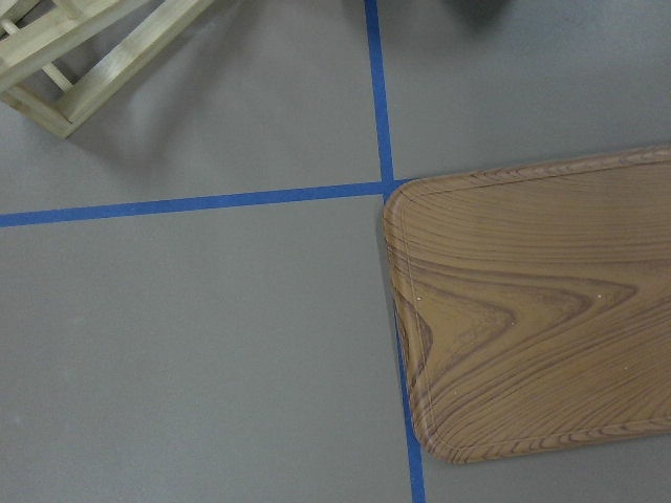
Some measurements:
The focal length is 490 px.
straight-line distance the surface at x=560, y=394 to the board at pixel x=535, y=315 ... 0.060 m
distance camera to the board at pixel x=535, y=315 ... 0.367 m
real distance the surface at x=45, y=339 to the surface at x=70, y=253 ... 0.069 m
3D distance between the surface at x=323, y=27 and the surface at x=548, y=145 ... 0.204 m
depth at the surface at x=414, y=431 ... 0.365 m
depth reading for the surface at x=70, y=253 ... 0.382 m
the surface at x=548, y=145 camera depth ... 0.388 m
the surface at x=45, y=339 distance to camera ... 0.377 m
